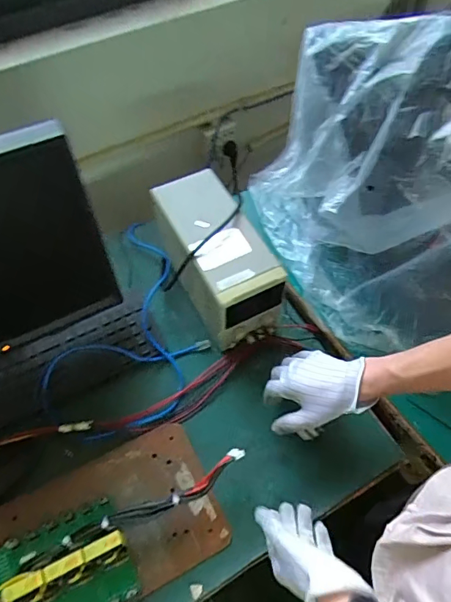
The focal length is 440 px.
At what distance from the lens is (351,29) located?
0.582 m

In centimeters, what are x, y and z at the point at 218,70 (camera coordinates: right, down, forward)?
(-1.7, -55.0, 105.7)

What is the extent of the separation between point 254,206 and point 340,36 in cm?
33.2

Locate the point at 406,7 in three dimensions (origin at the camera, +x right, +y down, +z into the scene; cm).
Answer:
(50.0, -81.1, 121.7)

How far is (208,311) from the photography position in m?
0.726

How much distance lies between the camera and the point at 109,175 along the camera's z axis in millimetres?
1068

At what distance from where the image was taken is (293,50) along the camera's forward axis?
1.088 metres

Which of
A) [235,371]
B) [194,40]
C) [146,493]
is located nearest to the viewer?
[146,493]

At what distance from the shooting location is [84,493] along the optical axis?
626mm

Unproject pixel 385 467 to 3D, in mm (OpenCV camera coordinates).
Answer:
(233, 242, 637)

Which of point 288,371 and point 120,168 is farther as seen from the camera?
point 120,168

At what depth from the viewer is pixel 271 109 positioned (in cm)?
107.0

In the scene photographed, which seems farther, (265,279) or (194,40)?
(194,40)

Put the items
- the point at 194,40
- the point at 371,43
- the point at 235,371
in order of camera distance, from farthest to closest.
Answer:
1. the point at 194,40
2. the point at 235,371
3. the point at 371,43

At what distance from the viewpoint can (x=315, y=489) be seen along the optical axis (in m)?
0.627

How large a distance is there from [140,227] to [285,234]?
29.1cm

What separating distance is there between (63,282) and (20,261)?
6.8 cm

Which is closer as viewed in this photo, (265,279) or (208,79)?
(265,279)

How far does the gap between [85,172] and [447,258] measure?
817 millimetres

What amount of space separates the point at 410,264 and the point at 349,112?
0.214 meters

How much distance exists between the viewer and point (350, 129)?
1.845 feet

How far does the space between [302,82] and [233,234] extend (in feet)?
0.775

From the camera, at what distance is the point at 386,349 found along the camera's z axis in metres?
0.703
